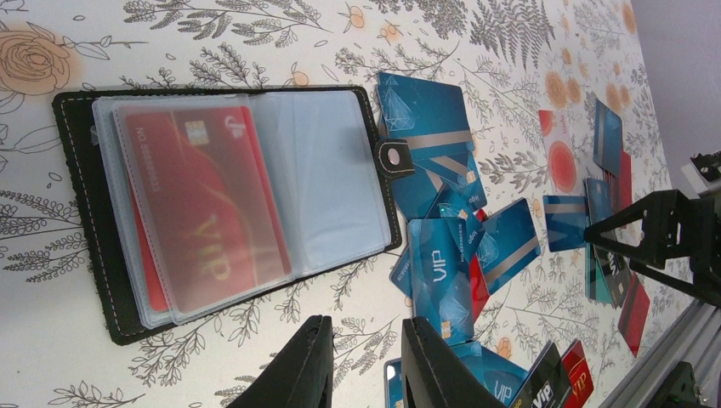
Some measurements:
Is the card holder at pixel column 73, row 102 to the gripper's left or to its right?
left
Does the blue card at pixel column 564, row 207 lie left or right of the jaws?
right
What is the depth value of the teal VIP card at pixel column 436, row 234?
approximately 10.0 in
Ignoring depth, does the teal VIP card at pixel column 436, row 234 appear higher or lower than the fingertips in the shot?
higher
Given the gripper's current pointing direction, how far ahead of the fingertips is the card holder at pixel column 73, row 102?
approximately 3.1 in
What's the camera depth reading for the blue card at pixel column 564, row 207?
approximately 14.3 in
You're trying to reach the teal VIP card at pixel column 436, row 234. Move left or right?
right
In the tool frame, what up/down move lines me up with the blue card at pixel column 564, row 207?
down: 3.4 in
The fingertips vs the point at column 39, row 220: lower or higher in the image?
lower
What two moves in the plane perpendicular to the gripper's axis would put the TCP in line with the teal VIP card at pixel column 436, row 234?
right: 1.9 in; down: 2.2 in
